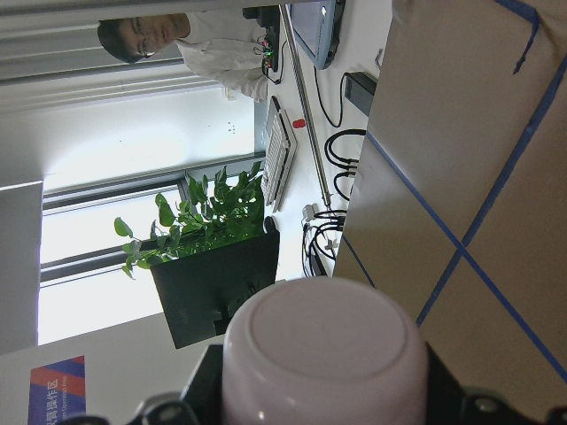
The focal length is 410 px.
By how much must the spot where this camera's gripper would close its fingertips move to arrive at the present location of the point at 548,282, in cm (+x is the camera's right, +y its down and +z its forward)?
(23.1, 0.7, 21.8)

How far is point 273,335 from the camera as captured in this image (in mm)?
115

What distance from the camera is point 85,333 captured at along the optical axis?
2.587m

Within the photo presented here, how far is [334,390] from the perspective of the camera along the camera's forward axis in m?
0.098

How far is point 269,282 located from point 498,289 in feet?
2.556

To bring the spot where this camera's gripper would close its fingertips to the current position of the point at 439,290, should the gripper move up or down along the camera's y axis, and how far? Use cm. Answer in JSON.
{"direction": "down", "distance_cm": 4.5}

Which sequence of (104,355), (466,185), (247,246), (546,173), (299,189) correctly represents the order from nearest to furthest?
(546,173), (466,185), (247,246), (299,189), (104,355)

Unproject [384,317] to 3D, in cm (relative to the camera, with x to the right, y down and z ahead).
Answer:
(2.9, 3.1, 12.1)

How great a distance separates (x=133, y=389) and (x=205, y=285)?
1.679 m

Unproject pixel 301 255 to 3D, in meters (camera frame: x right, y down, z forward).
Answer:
(0.053, 0.140, 1.343)

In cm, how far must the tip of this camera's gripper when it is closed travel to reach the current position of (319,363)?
5.8

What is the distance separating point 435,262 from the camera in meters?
0.538

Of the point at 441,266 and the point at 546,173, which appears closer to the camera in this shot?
the point at 546,173

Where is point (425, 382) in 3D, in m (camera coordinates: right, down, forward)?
(0.039, 0.047, 0.115)

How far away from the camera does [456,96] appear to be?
17.15 inches

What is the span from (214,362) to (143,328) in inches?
107.49

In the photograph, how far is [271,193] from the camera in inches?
56.86

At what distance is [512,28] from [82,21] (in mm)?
372

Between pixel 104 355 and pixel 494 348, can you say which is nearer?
pixel 494 348

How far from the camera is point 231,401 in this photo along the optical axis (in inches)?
4.32

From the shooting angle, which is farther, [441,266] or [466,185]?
[441,266]

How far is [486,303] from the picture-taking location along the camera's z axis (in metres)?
0.462

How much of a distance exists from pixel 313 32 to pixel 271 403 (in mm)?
837

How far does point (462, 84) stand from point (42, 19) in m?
0.394

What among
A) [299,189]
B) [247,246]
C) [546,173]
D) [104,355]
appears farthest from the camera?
[104,355]

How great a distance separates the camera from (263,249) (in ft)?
3.422

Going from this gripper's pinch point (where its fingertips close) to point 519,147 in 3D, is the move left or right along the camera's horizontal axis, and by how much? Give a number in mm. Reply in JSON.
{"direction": "right", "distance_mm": 202}
